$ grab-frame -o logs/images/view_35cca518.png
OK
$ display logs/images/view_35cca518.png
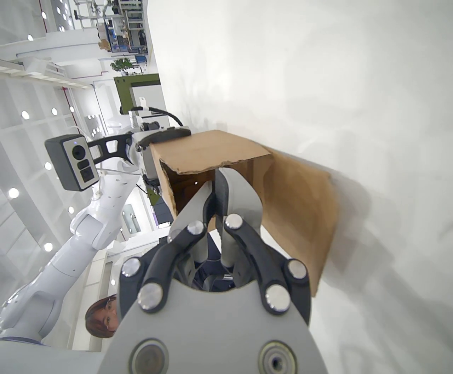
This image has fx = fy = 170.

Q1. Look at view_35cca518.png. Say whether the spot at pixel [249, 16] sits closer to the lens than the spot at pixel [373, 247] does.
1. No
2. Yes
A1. 1

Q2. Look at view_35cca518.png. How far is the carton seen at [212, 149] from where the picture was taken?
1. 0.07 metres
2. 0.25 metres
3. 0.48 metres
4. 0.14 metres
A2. 4

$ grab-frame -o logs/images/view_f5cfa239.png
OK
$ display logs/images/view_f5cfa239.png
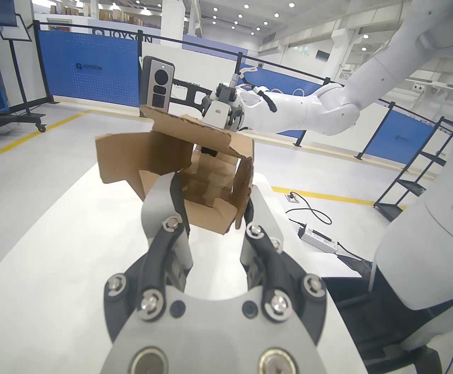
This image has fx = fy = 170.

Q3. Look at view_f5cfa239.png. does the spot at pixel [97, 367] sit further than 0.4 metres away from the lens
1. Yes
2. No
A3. 2

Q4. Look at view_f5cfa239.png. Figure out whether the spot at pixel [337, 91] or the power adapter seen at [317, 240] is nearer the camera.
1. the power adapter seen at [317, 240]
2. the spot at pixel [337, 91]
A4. 2

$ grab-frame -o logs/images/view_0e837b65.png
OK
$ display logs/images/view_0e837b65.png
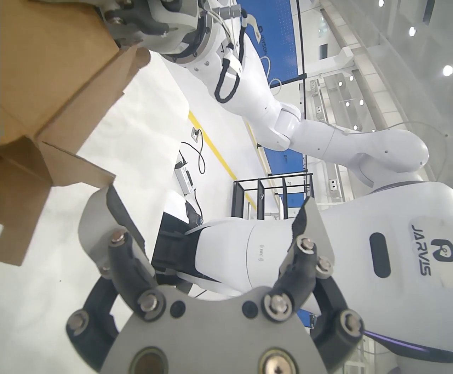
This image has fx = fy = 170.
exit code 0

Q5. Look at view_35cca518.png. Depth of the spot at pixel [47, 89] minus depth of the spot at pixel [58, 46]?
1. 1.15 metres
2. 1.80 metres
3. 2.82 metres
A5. 1

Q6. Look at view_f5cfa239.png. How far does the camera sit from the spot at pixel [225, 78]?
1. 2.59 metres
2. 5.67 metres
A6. 1

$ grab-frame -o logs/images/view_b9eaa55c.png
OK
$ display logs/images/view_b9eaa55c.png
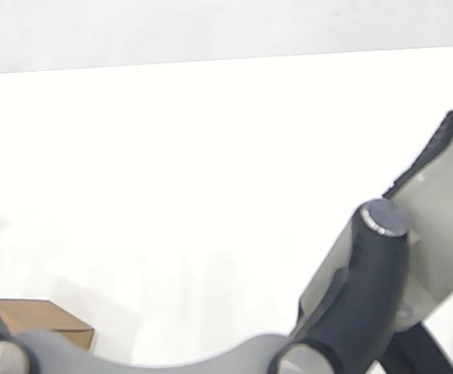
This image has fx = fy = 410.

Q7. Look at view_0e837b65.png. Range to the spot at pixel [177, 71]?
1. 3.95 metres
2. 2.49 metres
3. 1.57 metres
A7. 3

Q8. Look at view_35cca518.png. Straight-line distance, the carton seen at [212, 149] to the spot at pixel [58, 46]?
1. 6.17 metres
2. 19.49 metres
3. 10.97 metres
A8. 1

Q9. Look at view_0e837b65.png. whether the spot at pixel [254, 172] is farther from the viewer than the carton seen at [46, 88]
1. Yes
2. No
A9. 1

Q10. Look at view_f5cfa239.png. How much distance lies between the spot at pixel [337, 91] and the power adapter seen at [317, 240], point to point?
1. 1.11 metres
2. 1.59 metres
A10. 1

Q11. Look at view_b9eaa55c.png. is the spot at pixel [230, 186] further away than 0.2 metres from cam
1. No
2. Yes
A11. 2

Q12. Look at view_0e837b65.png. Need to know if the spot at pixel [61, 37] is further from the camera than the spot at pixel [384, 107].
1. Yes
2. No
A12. 2

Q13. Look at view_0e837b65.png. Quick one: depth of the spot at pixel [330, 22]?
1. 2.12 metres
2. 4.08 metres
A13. 2

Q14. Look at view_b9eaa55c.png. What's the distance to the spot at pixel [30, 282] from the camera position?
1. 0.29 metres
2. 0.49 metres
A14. 2

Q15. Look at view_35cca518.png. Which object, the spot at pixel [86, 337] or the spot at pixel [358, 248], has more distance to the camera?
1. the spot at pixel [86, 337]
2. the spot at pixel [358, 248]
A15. 1

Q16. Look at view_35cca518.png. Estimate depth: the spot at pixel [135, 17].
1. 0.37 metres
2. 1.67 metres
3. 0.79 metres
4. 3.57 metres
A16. 4

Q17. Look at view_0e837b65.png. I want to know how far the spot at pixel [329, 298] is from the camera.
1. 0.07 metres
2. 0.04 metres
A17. 1

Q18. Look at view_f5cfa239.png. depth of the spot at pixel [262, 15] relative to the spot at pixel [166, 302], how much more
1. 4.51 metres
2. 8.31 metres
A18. 1

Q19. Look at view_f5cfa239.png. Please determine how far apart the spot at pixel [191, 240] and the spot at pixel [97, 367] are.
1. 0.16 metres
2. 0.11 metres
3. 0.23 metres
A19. 3

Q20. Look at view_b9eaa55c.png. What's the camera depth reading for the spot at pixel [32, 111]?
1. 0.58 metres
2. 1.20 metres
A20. 1

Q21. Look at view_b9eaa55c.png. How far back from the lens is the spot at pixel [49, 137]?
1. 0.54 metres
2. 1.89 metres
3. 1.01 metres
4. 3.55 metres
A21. 1

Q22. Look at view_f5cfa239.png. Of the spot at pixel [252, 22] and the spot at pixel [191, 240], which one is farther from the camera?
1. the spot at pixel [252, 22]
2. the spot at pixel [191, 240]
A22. 1

